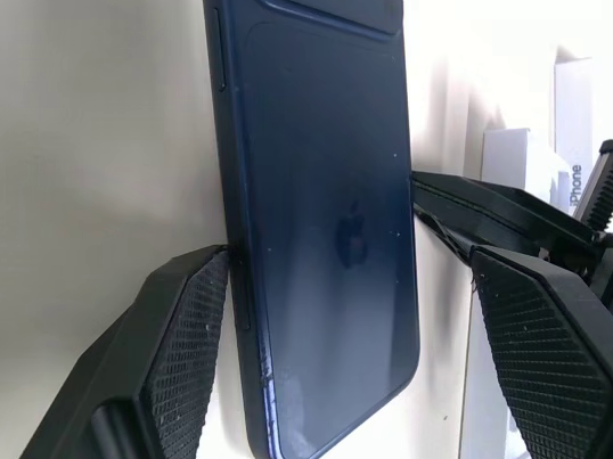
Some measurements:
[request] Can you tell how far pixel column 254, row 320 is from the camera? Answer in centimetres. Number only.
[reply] 10.2
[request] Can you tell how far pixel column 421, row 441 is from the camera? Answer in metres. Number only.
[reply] 0.185
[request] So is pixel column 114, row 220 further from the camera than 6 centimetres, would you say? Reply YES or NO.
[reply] YES
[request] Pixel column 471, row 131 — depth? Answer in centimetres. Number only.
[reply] 21.1
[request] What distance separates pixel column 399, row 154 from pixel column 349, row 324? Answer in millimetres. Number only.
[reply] 57
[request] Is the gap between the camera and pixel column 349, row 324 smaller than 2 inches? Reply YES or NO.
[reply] NO
